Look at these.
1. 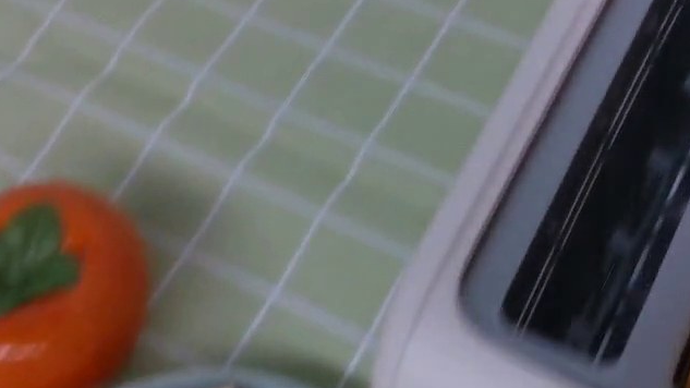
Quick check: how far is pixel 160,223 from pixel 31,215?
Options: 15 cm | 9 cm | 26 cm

9 cm

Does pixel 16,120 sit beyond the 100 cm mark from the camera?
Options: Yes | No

No

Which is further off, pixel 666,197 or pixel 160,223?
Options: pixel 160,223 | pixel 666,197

pixel 160,223

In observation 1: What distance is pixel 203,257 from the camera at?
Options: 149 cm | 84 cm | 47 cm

47 cm

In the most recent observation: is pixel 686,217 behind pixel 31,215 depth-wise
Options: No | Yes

No

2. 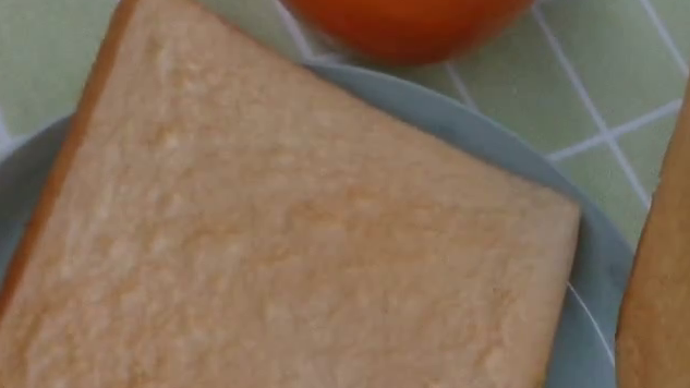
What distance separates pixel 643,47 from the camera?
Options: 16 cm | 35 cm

35 cm

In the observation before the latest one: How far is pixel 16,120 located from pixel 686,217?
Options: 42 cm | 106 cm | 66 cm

42 cm

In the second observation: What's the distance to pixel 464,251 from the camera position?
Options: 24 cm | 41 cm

24 cm

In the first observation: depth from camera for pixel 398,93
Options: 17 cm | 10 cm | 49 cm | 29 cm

49 cm

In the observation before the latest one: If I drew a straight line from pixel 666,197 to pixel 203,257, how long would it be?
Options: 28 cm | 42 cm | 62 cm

28 cm

